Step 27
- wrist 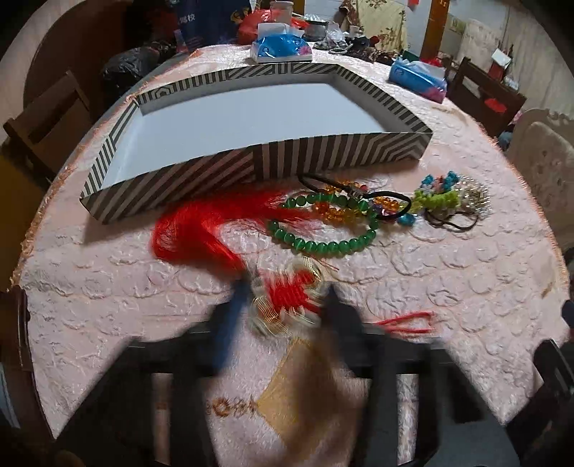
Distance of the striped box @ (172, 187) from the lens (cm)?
14.6
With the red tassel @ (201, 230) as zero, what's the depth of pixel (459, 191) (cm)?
2.9
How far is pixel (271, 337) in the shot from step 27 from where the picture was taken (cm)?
11.2
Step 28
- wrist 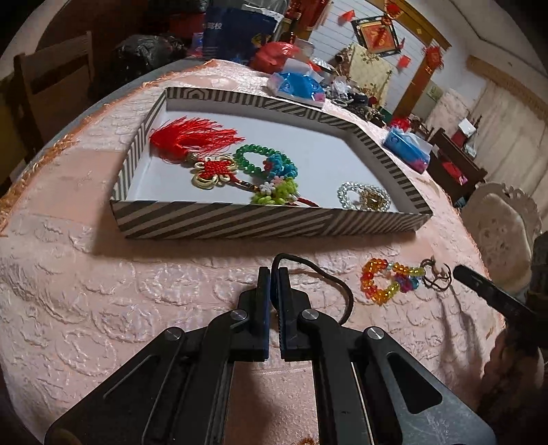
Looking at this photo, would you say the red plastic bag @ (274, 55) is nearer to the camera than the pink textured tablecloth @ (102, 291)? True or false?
false
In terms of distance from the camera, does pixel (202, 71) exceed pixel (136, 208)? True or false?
true
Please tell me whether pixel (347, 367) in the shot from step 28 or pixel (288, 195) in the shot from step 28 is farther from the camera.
pixel (288, 195) in the shot from step 28
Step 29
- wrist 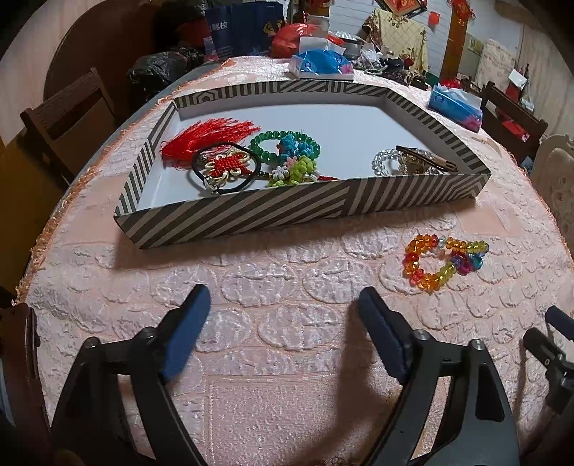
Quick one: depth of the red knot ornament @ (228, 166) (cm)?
17.5
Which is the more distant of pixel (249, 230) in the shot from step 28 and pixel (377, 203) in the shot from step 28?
pixel (377, 203) in the shot from step 28
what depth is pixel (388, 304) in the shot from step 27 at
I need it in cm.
12.2
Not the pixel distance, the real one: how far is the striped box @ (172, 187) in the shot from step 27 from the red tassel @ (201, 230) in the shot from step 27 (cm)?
4.2
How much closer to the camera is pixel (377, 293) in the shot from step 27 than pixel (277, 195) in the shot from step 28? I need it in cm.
4.7
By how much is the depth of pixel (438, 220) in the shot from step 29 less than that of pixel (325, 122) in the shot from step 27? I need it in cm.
7.1
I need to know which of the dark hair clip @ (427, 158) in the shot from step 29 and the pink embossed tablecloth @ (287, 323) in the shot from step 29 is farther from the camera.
dark hair clip
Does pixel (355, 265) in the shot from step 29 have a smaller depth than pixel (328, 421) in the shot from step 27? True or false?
false
